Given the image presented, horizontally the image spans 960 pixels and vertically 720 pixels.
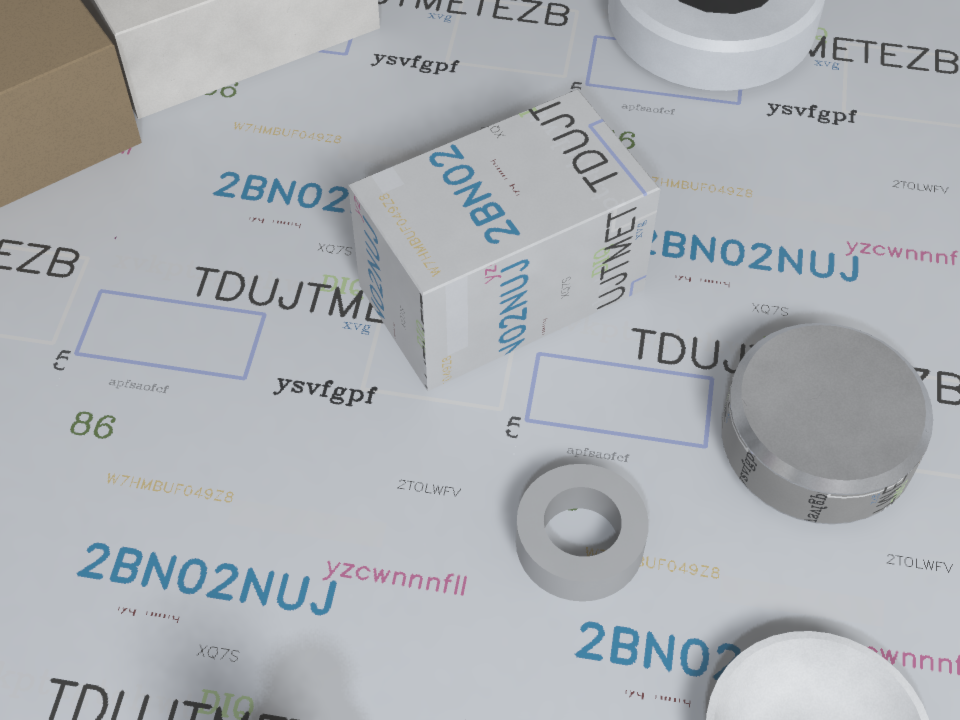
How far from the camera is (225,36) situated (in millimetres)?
725

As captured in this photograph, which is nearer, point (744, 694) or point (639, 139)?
point (744, 694)

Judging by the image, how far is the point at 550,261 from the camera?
2.022 feet

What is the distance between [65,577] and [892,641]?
0.340 meters

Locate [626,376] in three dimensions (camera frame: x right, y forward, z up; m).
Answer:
(0.066, 0.652, -0.007)

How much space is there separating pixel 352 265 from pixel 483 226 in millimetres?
103

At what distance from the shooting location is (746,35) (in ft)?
2.375

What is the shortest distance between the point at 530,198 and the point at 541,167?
1.8cm

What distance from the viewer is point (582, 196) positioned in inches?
24.18

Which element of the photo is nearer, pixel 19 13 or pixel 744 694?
pixel 744 694

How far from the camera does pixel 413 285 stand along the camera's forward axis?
59.2 cm

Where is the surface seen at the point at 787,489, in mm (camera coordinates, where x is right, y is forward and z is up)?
(127, 593, -53)

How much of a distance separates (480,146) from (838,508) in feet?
0.713

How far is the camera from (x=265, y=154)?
0.725 metres

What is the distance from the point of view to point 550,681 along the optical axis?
0.572 metres

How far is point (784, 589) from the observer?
59.4cm

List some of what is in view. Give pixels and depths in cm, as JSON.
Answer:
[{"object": "box", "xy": [503, 236], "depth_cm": 60.2}]
